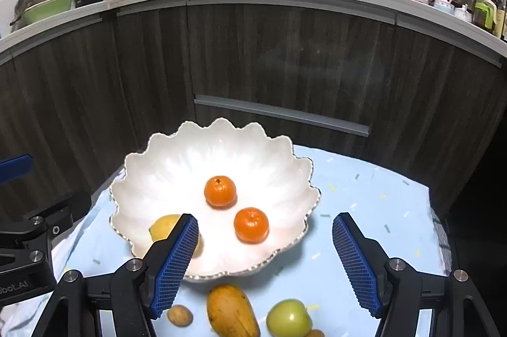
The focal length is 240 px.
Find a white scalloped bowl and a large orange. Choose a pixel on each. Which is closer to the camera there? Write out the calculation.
White scalloped bowl: pixel (165, 179), depth ≈ 36.6 cm
Large orange: pixel (219, 191), depth ≈ 32.7 cm
Compare the depths: 32.7 < 36.6
Closer: large orange
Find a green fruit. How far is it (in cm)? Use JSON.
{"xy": [288, 320], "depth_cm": 18.9}
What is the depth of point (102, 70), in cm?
73.1
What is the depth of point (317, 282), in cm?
26.0
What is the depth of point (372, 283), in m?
0.067
